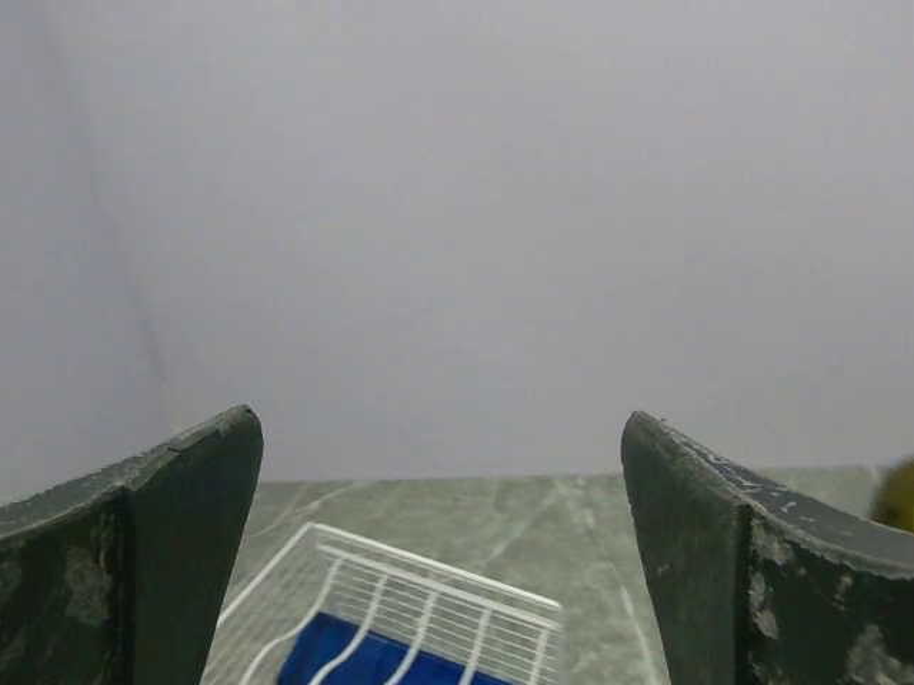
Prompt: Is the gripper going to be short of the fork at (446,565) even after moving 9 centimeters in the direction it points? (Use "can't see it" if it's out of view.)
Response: can't see it

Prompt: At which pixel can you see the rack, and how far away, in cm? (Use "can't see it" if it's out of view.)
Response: (433,592), 42.6 centimeters

